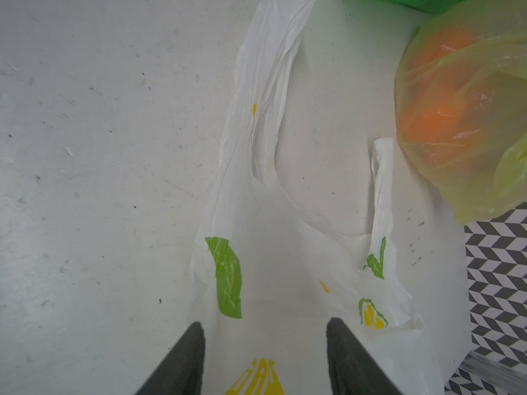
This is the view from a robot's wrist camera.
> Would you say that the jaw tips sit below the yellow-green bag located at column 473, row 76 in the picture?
yes
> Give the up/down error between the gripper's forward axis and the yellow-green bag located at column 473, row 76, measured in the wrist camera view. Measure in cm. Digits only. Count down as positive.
-10.0
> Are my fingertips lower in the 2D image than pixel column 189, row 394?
no
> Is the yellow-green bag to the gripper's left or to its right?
right
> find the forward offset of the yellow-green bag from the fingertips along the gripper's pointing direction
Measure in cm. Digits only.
19.8
